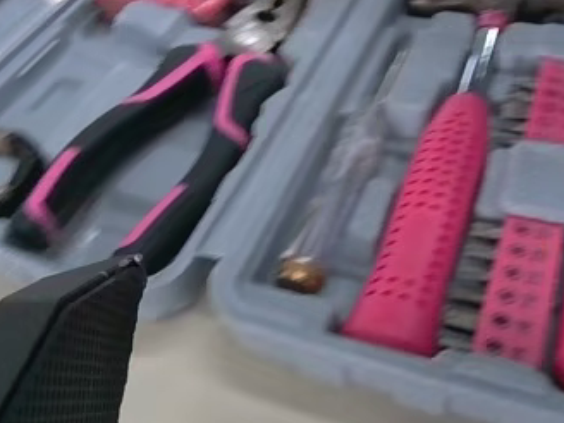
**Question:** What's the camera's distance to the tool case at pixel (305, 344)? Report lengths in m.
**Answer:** approximately 0.161 metres

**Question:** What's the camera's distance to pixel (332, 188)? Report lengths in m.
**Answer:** approximately 0.199 metres

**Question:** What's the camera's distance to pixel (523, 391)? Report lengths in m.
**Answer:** approximately 0.145 metres

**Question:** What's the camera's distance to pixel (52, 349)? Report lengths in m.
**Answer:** approximately 0.069 metres

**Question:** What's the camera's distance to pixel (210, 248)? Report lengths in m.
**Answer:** approximately 0.184 metres

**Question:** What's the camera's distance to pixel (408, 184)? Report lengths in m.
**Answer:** approximately 0.195 metres

